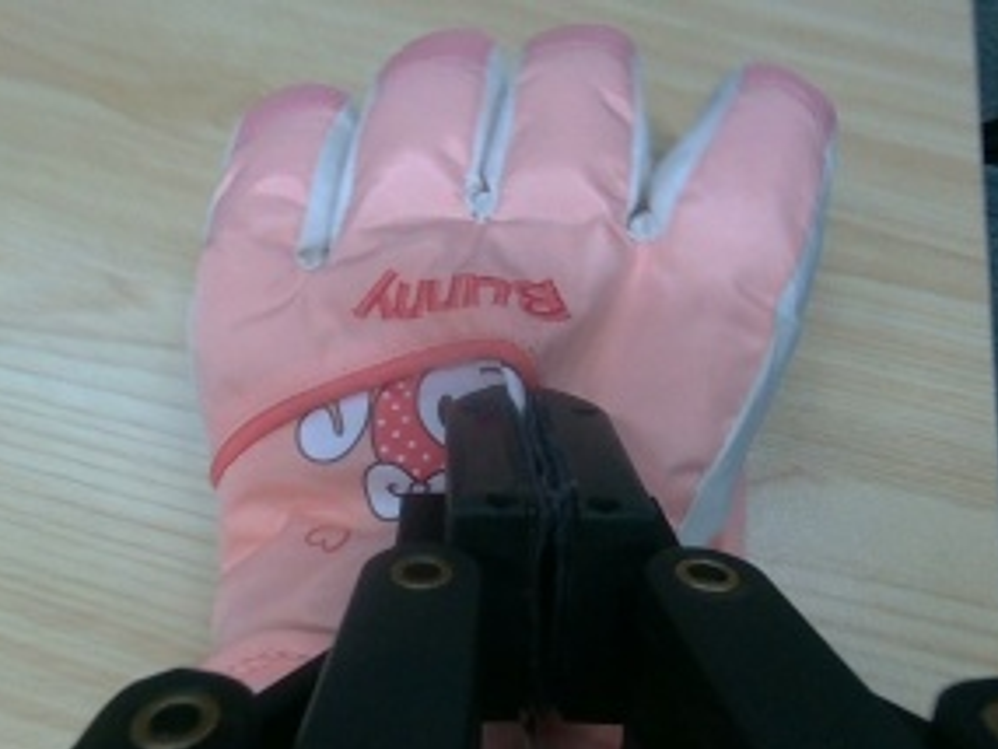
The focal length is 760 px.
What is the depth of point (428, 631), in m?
0.064
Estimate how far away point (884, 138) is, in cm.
20.1
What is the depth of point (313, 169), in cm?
15.1
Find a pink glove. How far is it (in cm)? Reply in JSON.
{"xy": [456, 250], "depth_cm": 13.2}
